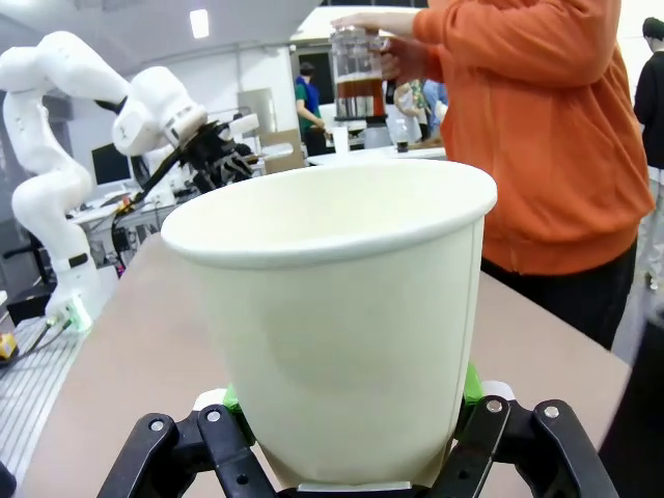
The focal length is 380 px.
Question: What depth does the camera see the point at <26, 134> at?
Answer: The camera is 0.638 m from the point at <26, 134>.

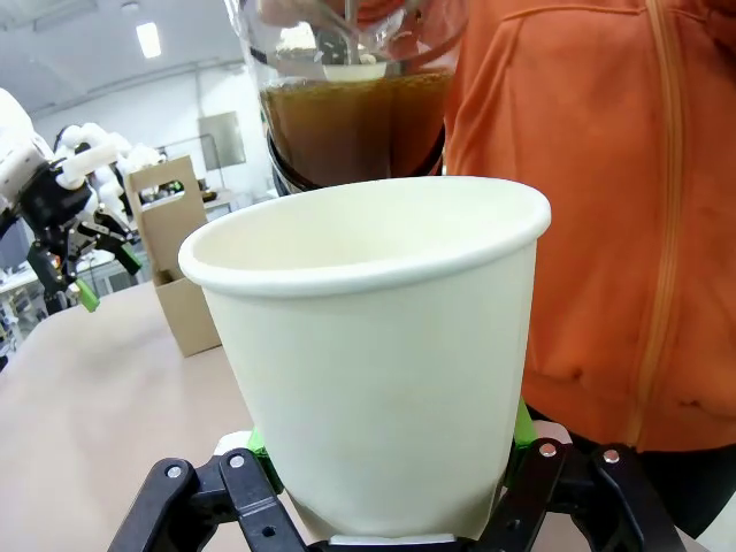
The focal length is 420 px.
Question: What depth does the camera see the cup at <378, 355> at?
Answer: The camera is 0.064 m from the cup at <378, 355>.

